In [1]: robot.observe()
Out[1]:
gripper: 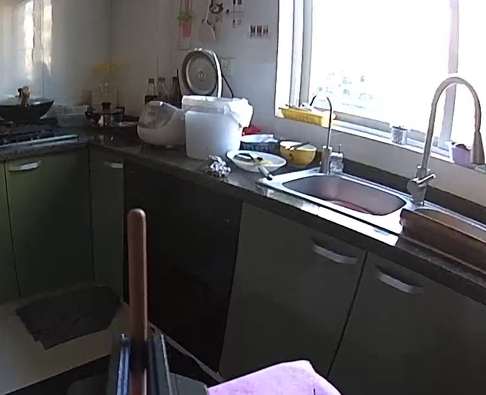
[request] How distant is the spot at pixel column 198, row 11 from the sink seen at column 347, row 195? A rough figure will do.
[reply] 4 feet
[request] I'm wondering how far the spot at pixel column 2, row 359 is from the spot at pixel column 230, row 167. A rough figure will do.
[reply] 4 feet
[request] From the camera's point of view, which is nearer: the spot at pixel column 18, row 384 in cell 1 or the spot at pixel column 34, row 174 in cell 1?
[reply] The spot at pixel column 18, row 384 in cell 1
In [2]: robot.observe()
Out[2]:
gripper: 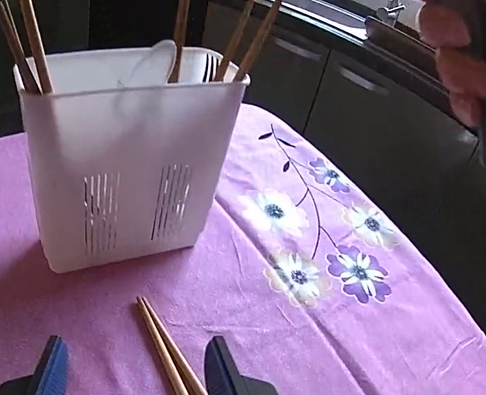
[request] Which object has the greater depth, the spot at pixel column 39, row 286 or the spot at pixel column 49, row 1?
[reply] The spot at pixel column 49, row 1
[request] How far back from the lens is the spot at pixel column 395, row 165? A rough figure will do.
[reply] 3 feet
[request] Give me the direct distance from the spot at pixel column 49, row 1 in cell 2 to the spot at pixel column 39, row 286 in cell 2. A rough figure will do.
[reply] 6 feet
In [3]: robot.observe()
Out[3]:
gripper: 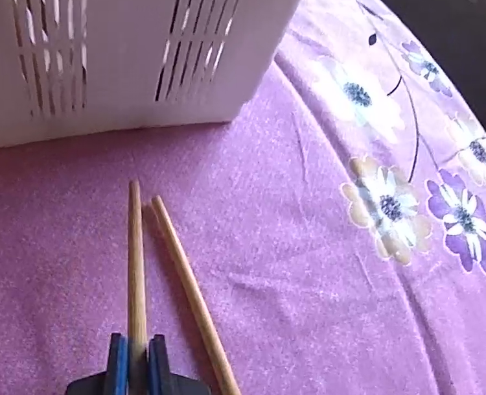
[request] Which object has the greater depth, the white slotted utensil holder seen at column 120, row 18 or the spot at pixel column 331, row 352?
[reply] The spot at pixel column 331, row 352
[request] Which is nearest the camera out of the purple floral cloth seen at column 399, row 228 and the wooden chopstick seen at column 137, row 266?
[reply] The wooden chopstick
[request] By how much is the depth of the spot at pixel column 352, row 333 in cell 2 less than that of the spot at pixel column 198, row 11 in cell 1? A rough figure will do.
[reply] 5 feet
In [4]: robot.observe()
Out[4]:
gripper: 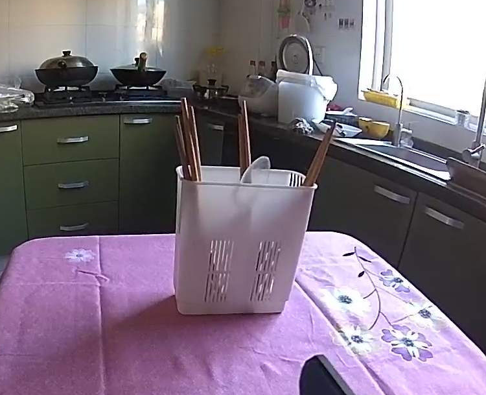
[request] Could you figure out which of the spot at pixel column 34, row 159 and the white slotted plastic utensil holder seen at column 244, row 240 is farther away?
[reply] The spot at pixel column 34, row 159
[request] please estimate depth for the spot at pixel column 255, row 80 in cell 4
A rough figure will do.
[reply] 6 feet
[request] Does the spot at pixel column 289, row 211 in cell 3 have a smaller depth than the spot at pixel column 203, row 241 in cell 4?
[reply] Yes
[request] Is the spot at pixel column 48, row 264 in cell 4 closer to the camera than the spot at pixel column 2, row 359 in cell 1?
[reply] Yes
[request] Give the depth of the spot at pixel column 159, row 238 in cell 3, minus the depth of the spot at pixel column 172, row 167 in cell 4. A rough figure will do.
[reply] -6 feet
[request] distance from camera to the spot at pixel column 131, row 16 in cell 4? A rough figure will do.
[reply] 7 feet
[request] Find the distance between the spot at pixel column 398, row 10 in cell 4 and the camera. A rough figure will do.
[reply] 6 feet
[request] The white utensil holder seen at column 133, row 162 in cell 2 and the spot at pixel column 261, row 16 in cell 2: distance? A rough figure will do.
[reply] 3 feet
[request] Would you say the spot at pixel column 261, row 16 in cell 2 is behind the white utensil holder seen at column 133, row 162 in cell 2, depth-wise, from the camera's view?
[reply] Yes
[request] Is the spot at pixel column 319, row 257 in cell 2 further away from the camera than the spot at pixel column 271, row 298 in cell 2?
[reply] Yes
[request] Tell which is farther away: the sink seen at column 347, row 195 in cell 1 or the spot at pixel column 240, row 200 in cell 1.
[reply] The sink seen at column 347, row 195 in cell 1
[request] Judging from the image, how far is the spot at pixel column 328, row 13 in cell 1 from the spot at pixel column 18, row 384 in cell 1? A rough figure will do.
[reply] 6 feet
